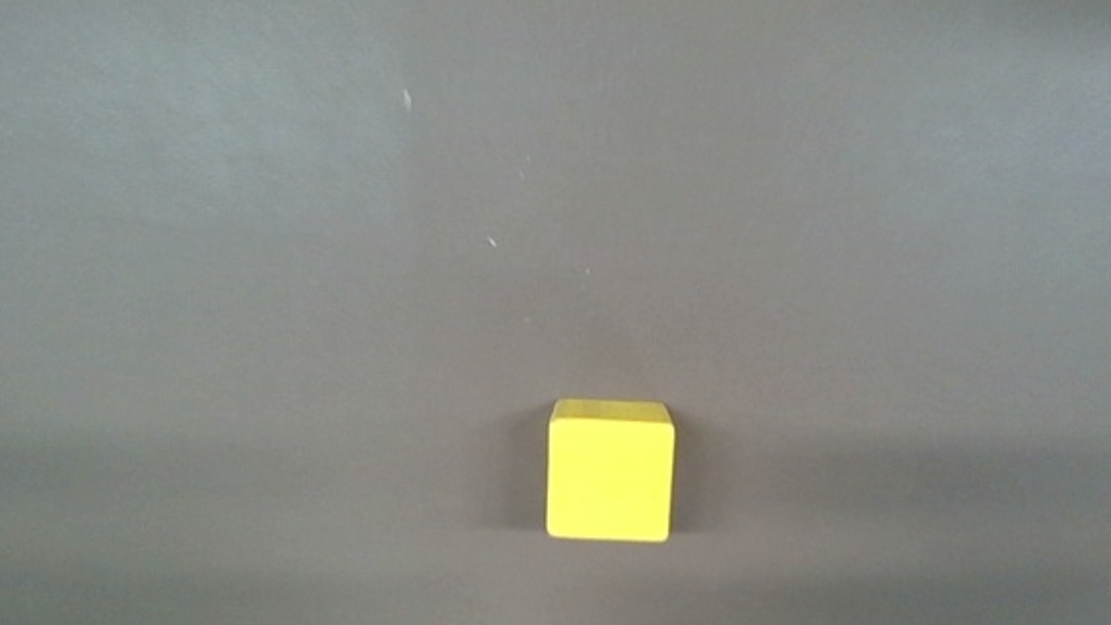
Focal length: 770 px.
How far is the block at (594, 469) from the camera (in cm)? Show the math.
Physical size ≈ 5.1 cm
Opposite edges: (545, 468), (676, 473)
Size in pixels = √((676 - 545)² + (473 - 468)²) = 131 px
Distance from the camera = focal length · physical size / size in pixels = 770 · 5.1 / 131 = 30.0 cm
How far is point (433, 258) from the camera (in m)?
0.336
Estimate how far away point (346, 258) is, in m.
0.336
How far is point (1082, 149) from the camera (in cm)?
32.4
